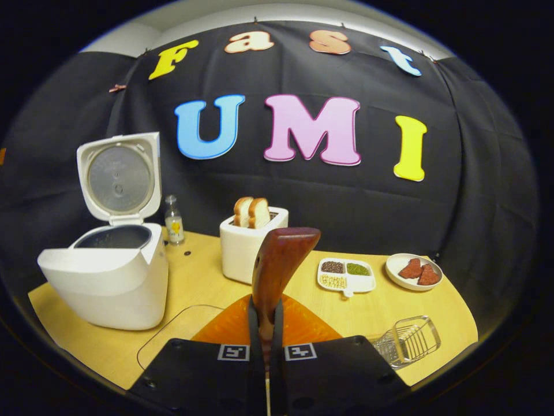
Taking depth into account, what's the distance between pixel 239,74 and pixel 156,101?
Approximately 16.6 in.

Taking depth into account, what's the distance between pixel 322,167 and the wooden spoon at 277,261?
Approximately 24.0 in.

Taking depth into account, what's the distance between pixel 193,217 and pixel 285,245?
Approximately 29.9 in.

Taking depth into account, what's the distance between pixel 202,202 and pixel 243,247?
Approximately 17.1 in.

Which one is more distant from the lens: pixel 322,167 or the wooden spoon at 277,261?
I think pixel 322,167.

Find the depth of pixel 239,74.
Maybe 22.4 in.

